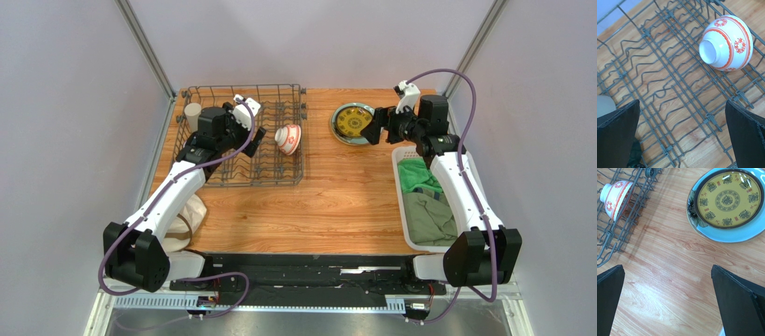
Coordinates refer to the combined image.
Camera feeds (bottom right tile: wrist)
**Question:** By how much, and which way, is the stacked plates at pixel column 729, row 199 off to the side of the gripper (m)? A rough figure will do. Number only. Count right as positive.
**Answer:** 0.15

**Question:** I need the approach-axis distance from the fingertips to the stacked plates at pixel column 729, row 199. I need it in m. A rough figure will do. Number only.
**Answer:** 0.24

